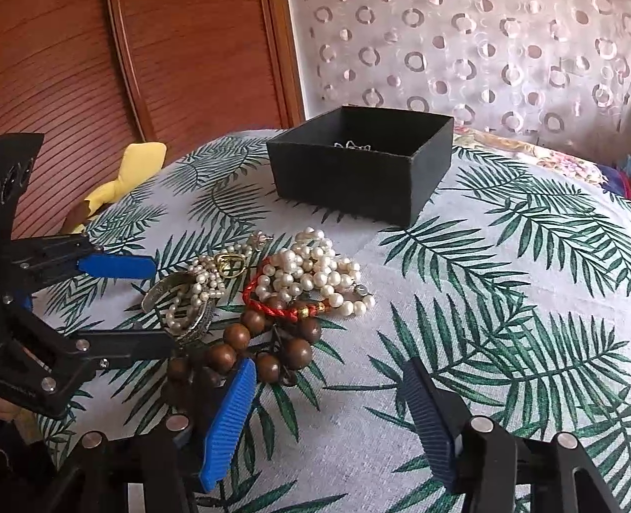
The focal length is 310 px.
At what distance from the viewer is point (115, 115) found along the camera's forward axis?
0.730m

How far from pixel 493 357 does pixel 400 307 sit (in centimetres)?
5.9

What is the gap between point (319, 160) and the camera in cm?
22.7

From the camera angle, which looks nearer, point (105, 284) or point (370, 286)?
point (370, 286)

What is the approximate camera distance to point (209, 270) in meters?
0.204

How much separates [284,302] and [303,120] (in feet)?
8.049

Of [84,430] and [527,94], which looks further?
[527,94]

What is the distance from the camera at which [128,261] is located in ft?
0.628

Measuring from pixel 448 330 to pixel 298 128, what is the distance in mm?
219

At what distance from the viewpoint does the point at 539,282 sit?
0.525 ft

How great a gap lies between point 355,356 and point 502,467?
0.100 m

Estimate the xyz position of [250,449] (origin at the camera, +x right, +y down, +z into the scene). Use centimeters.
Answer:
(-3.0, 8.5, 11.6)

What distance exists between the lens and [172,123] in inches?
35.29

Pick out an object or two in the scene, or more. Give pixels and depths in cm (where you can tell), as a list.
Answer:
- red cord bracelet (291, 314)
- silver bangle (180, 307)
- pearl necklace (313, 269)
- yellow soft toy (126, 177): 58.4 cm
- wooden wall panels (80, 59)
- black box (360, 163): 20.7 cm

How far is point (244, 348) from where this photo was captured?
0.469 feet

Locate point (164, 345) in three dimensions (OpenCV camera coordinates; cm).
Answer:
(-7.8, 4.4, 14.0)

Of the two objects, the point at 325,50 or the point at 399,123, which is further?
the point at 325,50

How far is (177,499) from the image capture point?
4.5cm
